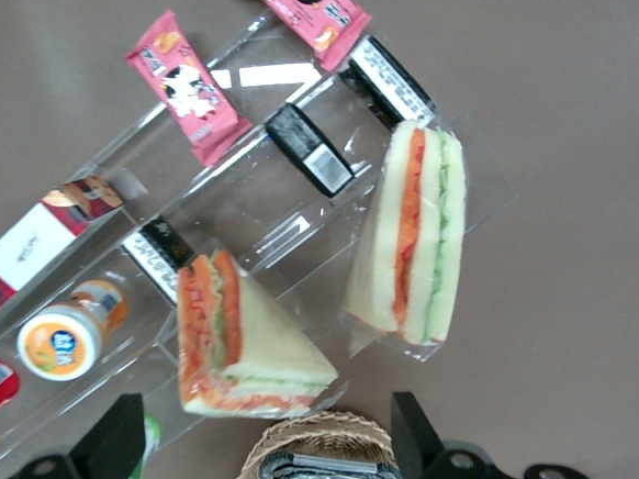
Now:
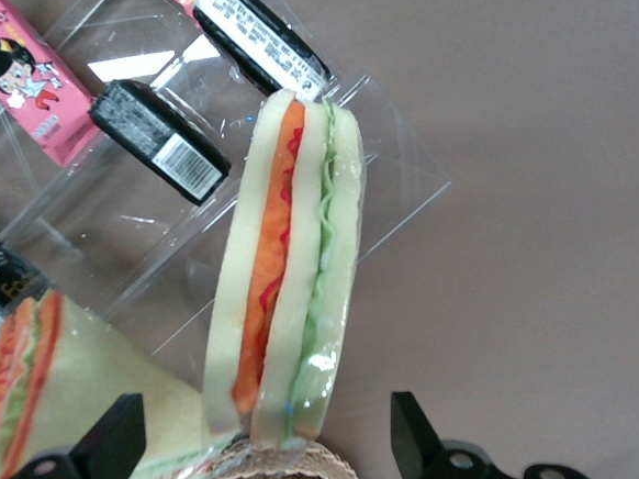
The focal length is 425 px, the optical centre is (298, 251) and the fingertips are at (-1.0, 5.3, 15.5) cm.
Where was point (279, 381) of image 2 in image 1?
[420, 305]
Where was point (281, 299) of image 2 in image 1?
[418, 255]
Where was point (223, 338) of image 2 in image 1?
[382, 275]
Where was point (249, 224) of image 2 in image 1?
[394, 206]
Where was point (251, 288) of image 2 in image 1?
[398, 246]
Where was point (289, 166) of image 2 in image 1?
[417, 170]
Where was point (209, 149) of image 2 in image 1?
[342, 157]
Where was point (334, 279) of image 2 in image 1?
[451, 247]
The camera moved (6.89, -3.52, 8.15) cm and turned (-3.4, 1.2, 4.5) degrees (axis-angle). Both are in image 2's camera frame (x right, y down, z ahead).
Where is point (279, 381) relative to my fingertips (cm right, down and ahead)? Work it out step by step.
In image 1: (420, 305)
Lens distortion: small
Without the rotation = (420, 305) rotated by (3.4, -1.2, -4.5) degrees = (413, 270)
Parallax in x = 413 − 279 = 134 px
Pixels from centre = 413 − 298 = 115 px
Depth = (focal length × move right − pixels from centre × move ahead) / parallax = (425 × 6.89 − 115 × 8.15) / 134 = (2928.25 − 937.25) / 134 = 1991 / 134 = 14.9 cm
Right of the camera = (x − centre x) × depth / focal length = (279 − 298) × 14.9 / 425 = -0.7 cm
Down from the camera = (y − centre y) × depth / focal length = (381 − 251) × 14.9 / 425 = 4.6 cm
Offset = (right, down, depth) − fingertips = (-0.7, 4.6, 14.9) − (-1.0, 5.3, 15.5) = (0.3, -0.7, -0.6) cm
Between the fingers? yes
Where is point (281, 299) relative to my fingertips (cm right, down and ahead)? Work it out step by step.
In image 1: (418, 255)
Lens distortion: small
Without the rotation = (418, 255) rotated by (3.4, -1.2, -4.5) degrees = (408, 221)
Parallax in x = 408 − 281 = 127 px
Pixels from centre = 408 − 298 = 110 px
Depth = (focal length × move right − pixels from centre × move ahead) / parallax = (425 × 6.89 − 110 × 8.15) / 127 = (2928.25 − 896.5) / 127 = 2031.75 / 127 = 16.0 cm
Right of the camera = (x − centre x) × depth / focal length = (281 − 298) × 16.0 / 425 = -0.6 cm
Down from the camera = (y − centre y) × depth / focal length = (299 − 251) × 16.0 / 425 = 1.8 cm
Offset = (right, down, depth) − fingertips = (-0.6, 1.8, 16.0) − (-1.0, 5.3, 15.5) = (0.4, -3.5, 0.5) cm
Between the fingers? no
